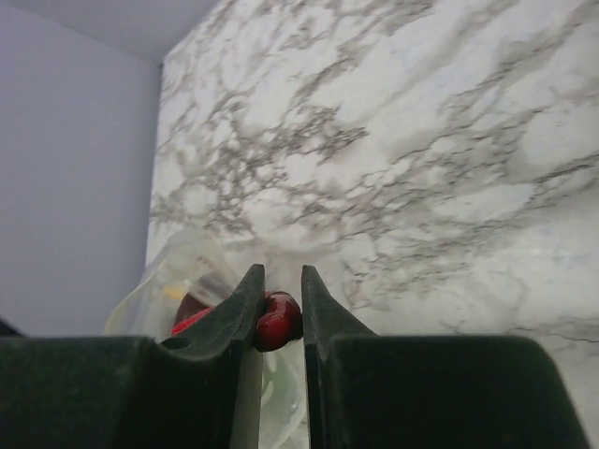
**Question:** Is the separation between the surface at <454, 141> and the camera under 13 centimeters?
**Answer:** nope

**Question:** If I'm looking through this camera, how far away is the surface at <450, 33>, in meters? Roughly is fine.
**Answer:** 0.32 meters

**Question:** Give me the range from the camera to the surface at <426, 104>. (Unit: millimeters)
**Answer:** 327 millimeters

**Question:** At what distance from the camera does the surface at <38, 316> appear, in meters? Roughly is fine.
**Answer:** 0.66 meters

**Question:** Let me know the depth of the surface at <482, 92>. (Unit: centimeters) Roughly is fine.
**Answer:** 29 centimeters

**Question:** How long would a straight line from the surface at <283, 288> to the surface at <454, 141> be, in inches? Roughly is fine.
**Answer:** 10 inches

